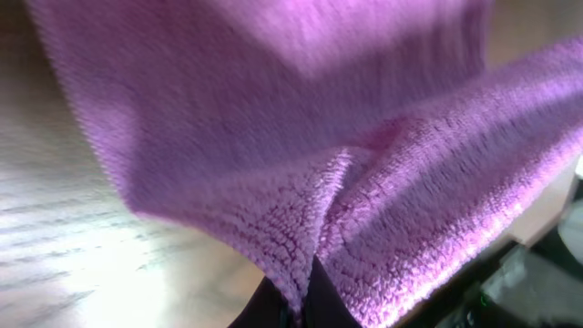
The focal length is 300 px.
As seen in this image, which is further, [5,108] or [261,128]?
[261,128]

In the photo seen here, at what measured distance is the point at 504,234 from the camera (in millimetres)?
483

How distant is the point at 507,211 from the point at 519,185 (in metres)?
0.025

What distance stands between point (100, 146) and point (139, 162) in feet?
0.053

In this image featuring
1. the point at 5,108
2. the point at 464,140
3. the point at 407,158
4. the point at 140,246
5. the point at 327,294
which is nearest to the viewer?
the point at 327,294

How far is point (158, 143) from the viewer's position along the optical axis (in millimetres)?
133

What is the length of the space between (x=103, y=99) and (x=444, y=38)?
0.754 ft

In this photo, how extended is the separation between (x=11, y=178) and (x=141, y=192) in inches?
1.76

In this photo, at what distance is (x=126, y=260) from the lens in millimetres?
144

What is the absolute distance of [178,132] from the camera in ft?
0.450

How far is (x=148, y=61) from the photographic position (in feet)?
0.405

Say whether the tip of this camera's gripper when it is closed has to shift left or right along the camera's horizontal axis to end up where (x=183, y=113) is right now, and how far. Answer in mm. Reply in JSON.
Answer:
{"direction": "left", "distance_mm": 50}

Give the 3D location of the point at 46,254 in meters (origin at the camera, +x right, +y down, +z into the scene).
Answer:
(-0.105, 0.038, 0.124)

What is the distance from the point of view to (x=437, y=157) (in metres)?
0.180

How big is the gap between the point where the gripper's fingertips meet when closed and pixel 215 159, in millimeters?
76

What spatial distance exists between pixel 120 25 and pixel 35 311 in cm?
12.7

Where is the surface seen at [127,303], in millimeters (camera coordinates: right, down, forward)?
(-86, 72, 151)

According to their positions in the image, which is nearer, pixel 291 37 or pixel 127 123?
pixel 127 123

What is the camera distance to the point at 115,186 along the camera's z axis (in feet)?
0.429

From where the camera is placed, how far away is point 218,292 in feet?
0.602

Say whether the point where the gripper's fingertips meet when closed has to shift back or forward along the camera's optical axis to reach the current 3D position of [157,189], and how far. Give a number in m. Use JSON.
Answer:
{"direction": "forward", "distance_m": 0.041}

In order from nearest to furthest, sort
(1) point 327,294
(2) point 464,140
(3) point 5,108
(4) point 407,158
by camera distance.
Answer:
(1) point 327,294
(3) point 5,108
(4) point 407,158
(2) point 464,140

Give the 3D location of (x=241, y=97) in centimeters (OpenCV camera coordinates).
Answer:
(-2.7, -3.5, 15.2)

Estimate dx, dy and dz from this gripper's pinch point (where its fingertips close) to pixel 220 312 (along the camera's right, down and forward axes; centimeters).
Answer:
(-4.6, 6.1, 9.5)

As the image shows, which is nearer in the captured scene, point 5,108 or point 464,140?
point 5,108

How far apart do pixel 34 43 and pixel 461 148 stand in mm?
219

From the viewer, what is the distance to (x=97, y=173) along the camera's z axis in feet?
0.413
